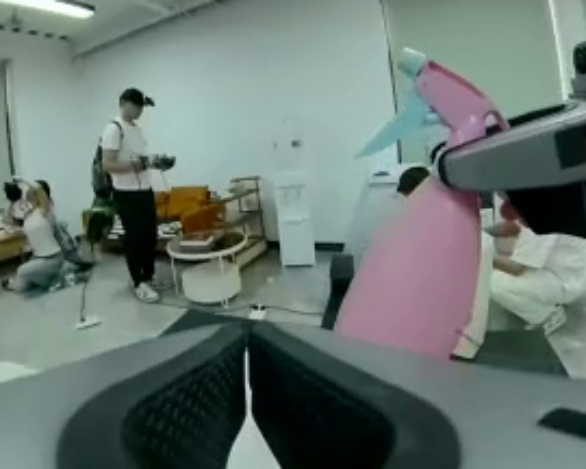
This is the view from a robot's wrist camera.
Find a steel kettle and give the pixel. Not in this picture
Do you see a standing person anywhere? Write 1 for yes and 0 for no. 1
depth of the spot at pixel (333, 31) 2.64 metres
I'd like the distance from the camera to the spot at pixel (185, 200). 3.34 metres
